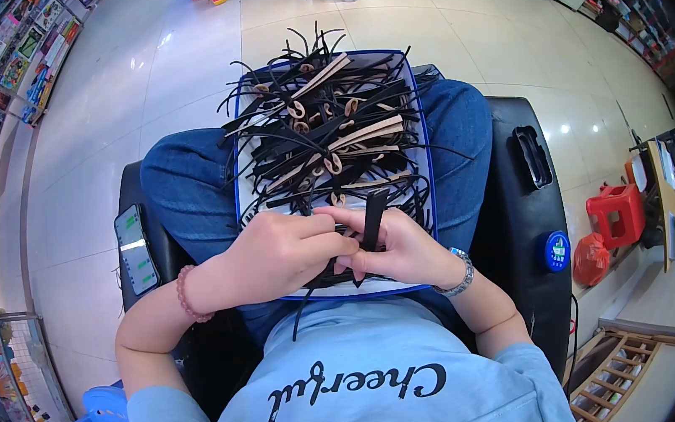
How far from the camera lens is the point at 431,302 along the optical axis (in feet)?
1.224

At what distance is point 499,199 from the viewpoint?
379 mm

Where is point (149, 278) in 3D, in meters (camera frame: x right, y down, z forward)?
(-0.314, 0.112, 0.336)

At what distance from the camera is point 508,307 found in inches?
11.60

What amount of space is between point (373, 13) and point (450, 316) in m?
1.447

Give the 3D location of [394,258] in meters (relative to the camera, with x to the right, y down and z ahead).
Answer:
(0.052, 0.043, 0.228)

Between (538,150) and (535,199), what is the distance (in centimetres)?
8.9

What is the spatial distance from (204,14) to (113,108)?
0.842m

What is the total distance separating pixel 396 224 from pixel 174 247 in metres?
0.377

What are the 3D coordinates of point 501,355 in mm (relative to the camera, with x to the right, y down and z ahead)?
(195, 168, 221)

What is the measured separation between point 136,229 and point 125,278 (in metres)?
0.094

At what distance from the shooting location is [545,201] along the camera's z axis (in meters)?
0.347

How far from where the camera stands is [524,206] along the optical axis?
0.355 metres

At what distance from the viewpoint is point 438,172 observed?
361mm

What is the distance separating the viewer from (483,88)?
3.238 ft

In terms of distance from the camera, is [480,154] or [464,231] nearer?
[480,154]

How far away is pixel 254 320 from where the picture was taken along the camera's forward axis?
0.420 m

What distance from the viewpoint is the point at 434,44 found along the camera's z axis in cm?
106.1

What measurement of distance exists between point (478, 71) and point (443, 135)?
1076 millimetres
